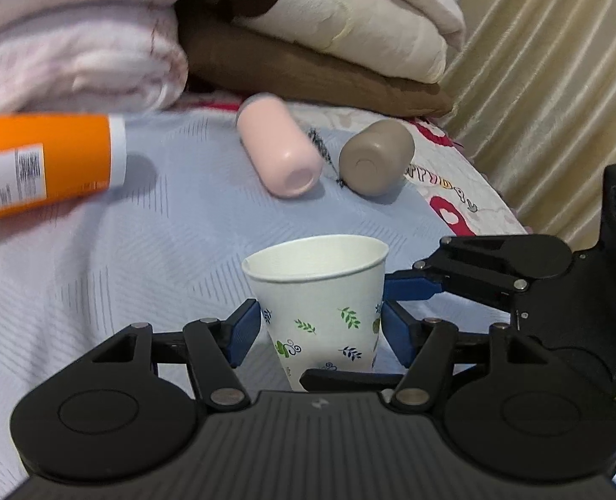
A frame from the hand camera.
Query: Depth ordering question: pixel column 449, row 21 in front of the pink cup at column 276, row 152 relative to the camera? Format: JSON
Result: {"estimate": false}
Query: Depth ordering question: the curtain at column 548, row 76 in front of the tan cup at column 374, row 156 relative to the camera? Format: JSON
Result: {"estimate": false}
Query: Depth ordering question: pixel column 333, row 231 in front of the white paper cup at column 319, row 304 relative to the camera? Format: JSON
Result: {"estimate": false}
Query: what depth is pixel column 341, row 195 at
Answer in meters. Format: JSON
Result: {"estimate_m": 0.350}
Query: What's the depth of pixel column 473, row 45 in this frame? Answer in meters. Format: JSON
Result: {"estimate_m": 0.884}
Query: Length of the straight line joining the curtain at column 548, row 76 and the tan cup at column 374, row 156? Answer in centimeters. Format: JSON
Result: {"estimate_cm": 93.1}
